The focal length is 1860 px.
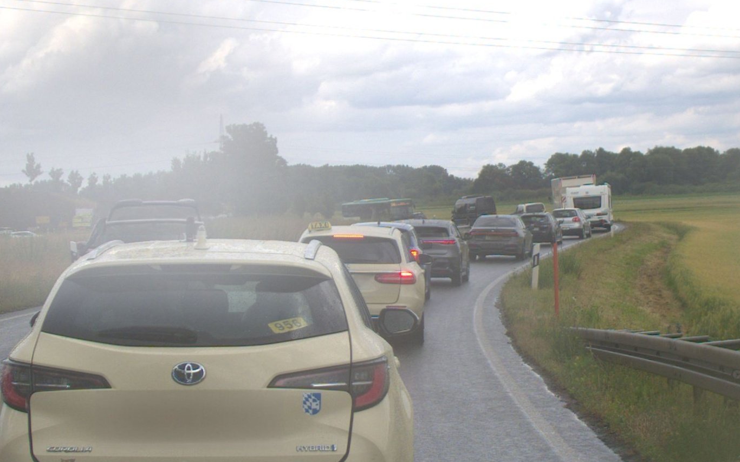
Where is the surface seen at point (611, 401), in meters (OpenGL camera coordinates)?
(1.96, -1.38, -15.14)

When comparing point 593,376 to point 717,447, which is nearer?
point 717,447

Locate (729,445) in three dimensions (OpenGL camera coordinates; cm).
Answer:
(224, -133, -1163)

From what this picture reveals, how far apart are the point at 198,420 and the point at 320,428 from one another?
45 cm

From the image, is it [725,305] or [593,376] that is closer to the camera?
[593,376]

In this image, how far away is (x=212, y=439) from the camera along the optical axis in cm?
680

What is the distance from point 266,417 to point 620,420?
7.21 metres

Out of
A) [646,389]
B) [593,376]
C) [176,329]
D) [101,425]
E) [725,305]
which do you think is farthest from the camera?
[725,305]

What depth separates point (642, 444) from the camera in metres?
12.4

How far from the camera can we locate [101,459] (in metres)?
6.79

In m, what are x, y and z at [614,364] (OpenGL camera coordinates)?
(2.42, -1.32, -18.51)

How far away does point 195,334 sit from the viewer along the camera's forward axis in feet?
24.2

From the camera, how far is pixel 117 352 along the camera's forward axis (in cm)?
692

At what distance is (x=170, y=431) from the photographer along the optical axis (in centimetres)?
683

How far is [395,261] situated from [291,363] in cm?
1512

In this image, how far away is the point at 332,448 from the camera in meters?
6.84

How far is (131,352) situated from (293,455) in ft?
2.37

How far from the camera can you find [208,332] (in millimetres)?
7450

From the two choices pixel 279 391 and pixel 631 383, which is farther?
pixel 631 383

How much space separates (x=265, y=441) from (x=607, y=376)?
987 centimetres

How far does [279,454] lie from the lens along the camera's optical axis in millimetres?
6817

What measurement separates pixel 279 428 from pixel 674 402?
7.72 meters

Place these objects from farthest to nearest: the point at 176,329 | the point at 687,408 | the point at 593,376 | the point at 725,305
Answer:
the point at 725,305
the point at 593,376
the point at 687,408
the point at 176,329
